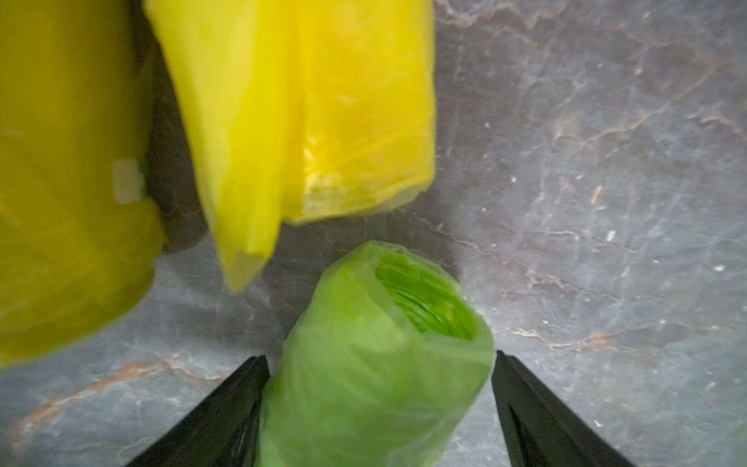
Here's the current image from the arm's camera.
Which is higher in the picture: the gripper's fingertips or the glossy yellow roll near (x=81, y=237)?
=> The glossy yellow roll near (x=81, y=237).
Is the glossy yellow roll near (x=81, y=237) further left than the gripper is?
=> Yes.
